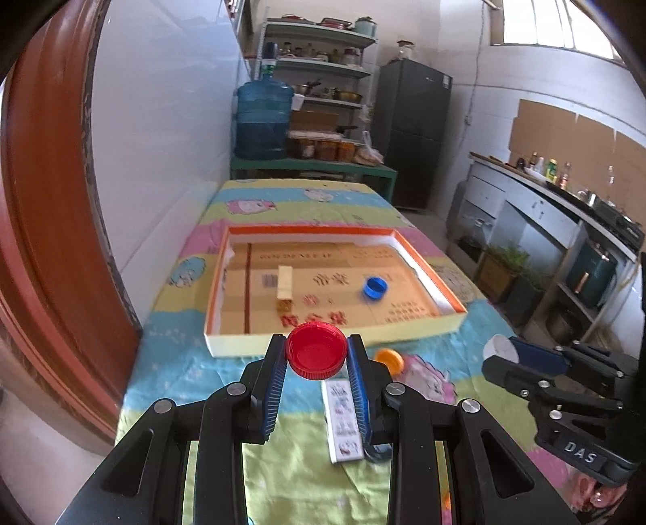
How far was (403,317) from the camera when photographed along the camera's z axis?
30.0 cm

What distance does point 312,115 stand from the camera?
1059 mm

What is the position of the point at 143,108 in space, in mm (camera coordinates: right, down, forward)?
(-200, -193, 182)

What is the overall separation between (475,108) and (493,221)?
130.4 cm

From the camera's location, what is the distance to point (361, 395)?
0.263 feet

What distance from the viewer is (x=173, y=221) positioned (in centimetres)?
34.3

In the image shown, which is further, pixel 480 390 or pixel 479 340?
pixel 479 340

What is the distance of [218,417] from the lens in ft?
0.205

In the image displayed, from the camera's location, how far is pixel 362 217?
57.2 centimetres

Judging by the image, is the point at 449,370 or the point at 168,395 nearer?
the point at 168,395

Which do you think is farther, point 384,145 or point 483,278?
point 384,145

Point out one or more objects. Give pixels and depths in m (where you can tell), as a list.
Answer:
- red cap (317, 351): 0.121 m
- small yellow box (284, 288): 0.291 m
- bright quilt (170, 364): 0.205 m
- blue cap (374, 288): 0.334 m
- orange cap (390, 360)
- long white box (343, 420): 0.180 m

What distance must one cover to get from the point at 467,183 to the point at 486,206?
22.5 centimetres

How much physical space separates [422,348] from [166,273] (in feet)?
1.154

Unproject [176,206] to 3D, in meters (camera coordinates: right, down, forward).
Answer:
(-0.232, -0.115, 0.349)

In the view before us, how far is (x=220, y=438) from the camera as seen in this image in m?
0.054

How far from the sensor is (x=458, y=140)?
6.111 ft

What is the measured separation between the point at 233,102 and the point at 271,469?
116.7 cm
